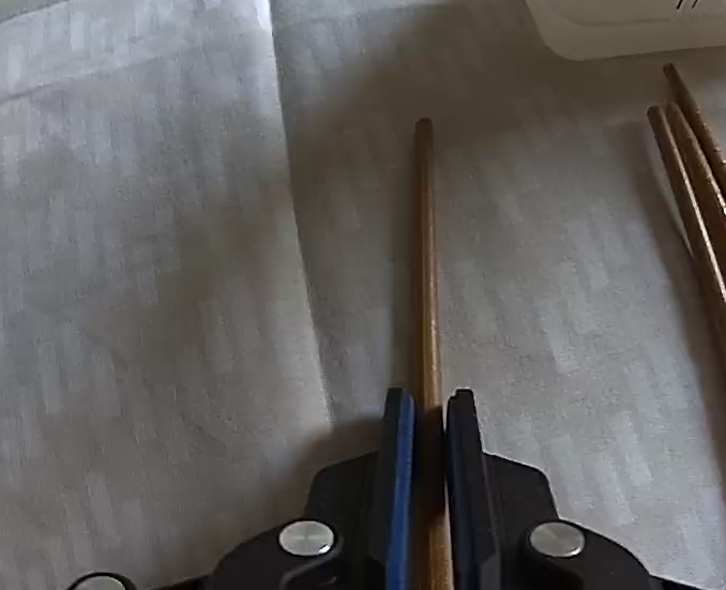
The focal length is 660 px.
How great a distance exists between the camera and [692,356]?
0.131 metres

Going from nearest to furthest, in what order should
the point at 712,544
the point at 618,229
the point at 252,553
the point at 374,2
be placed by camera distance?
the point at 252,553 < the point at 712,544 < the point at 618,229 < the point at 374,2

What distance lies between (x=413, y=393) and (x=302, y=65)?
0.281 feet

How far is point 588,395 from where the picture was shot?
130 millimetres

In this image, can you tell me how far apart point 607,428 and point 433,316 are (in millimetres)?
44

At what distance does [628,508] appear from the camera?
0.401ft

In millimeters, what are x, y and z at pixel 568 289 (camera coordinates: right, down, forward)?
(44, -1, 138)

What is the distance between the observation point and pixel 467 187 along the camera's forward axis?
14.6 cm

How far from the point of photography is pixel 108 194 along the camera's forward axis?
150mm

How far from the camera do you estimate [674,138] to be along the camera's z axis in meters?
0.146

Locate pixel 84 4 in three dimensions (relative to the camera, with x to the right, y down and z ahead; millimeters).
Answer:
(-85, -84, 171)

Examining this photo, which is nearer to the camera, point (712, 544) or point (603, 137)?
point (712, 544)

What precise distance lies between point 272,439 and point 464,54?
0.341 feet

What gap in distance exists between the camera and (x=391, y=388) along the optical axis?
0.128m

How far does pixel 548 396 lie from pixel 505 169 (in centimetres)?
5.3

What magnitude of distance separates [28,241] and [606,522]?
14.6 centimetres

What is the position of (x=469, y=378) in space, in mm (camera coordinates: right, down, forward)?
(22, 17, 133)

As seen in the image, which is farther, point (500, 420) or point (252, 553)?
point (500, 420)

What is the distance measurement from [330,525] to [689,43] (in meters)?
0.150

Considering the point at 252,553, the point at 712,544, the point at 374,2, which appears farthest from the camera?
the point at 374,2

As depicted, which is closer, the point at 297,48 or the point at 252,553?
the point at 252,553

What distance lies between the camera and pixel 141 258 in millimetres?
144

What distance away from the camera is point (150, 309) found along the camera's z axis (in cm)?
14.0
